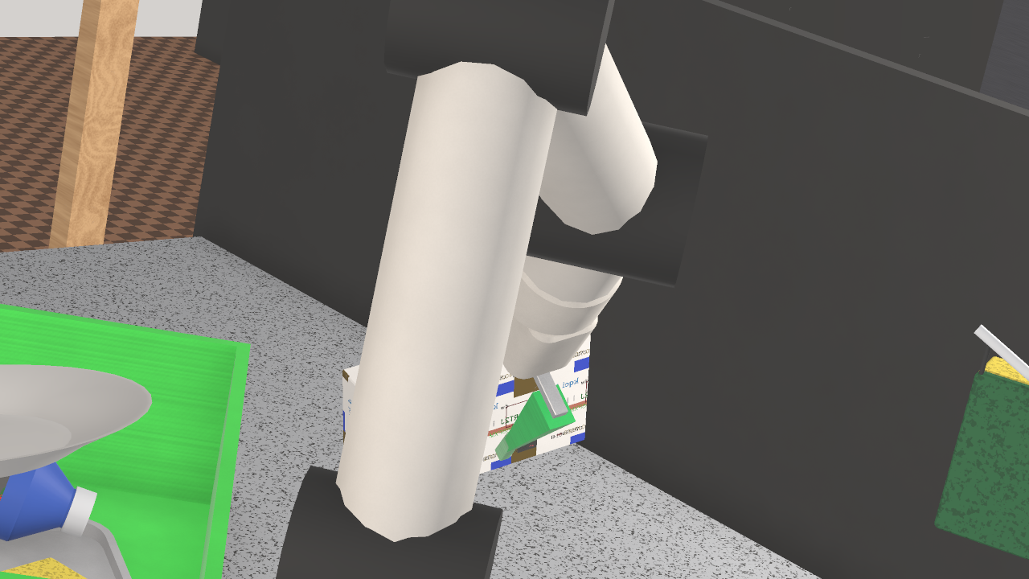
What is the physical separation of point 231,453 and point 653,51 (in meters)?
0.540

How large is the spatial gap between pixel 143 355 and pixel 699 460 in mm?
447

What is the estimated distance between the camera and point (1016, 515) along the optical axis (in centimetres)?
120.5

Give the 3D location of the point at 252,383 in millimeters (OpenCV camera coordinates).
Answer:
(-207, 75, 1790)

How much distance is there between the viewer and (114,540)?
4.727 ft

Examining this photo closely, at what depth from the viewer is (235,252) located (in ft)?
6.857

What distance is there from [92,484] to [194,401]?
0.303 ft

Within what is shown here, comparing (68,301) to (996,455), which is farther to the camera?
(68,301)

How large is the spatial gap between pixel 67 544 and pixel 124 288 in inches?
20.88

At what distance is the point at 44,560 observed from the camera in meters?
1.359

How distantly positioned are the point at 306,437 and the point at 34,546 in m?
0.317

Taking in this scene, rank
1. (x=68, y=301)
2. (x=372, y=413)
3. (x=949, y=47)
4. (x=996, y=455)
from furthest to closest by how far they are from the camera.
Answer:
(x=949, y=47) > (x=68, y=301) > (x=996, y=455) > (x=372, y=413)

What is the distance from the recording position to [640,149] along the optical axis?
3.923ft

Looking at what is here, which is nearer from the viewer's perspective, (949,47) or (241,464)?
(241,464)

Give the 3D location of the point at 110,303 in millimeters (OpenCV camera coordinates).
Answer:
(-339, 12, 1902)

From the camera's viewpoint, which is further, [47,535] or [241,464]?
[241,464]

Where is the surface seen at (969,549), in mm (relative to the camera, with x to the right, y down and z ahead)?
(312, 178, 1553)

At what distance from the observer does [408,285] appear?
104.1 cm

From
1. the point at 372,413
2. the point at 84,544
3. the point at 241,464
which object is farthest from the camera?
the point at 241,464

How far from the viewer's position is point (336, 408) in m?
1.776

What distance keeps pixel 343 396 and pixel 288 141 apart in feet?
1.906

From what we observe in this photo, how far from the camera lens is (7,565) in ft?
4.591

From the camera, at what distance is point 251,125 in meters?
2.060
